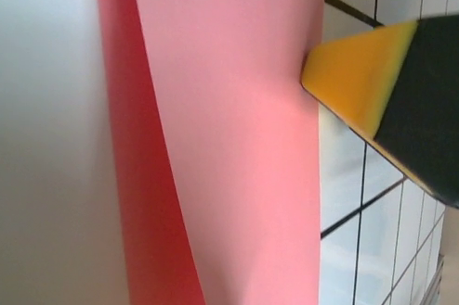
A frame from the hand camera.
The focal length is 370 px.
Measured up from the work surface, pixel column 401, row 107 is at 3.9 cm.
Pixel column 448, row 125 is 5.2 cm above the work surface.
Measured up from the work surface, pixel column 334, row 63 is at 1.5 cm.
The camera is 6.8 cm above the work surface.
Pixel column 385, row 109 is 3.5 cm above the work surface.
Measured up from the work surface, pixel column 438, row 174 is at 5.1 cm.
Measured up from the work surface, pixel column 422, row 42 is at 4.3 cm.
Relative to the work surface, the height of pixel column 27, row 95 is 0.0 cm.
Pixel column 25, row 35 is 0.0 cm above the work surface.
